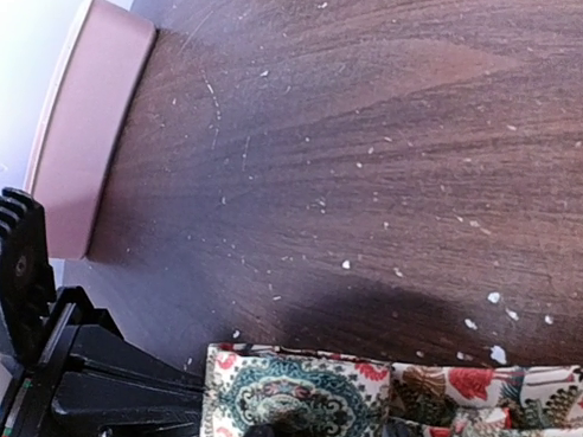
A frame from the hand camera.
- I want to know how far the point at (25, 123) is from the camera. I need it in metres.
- The depth is 0.547 m.
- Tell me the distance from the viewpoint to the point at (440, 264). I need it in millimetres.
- The depth is 111 mm.
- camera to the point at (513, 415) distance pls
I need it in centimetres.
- Roughly 7.8 cm from the viewpoint.
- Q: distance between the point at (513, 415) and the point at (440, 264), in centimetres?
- My estimate is 4.8 cm.
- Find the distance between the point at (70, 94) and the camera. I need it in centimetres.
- Around 34.7 cm.
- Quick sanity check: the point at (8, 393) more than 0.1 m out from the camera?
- yep
